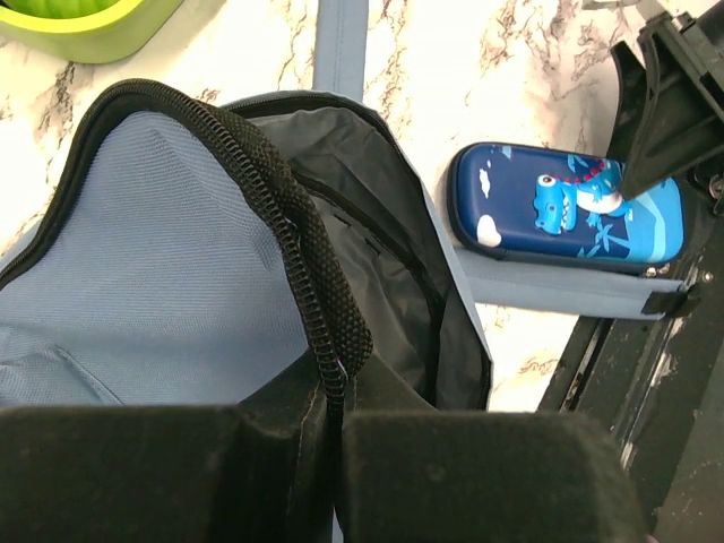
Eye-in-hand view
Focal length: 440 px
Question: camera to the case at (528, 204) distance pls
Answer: I'd say 36.5 centimetres.

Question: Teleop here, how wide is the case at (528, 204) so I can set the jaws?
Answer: It measures about 9.5 centimetres.

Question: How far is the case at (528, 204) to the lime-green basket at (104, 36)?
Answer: My estimate is 33.0 centimetres.

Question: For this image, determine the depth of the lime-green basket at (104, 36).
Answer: Somewhere near 28.5 centimetres.

